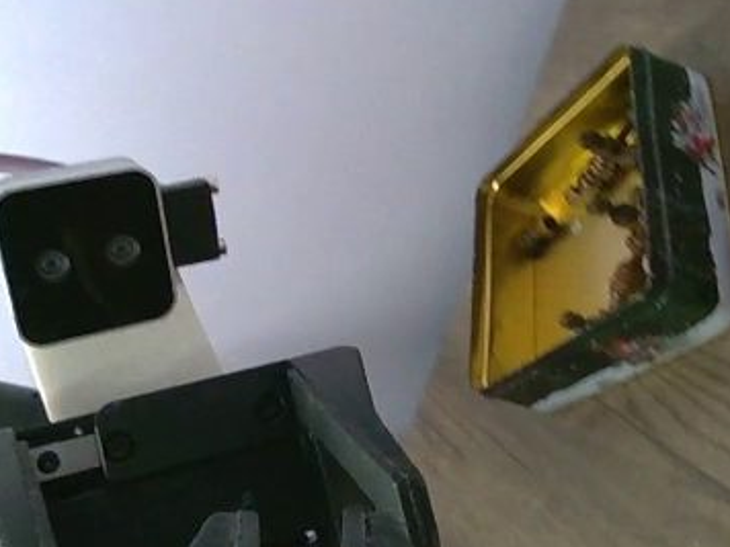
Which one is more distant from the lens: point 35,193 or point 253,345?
Point 253,345
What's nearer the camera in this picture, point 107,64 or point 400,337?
Point 107,64
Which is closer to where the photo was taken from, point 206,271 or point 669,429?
Point 669,429
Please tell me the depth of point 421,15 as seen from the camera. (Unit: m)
0.72 meters
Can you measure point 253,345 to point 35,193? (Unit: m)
0.56 meters
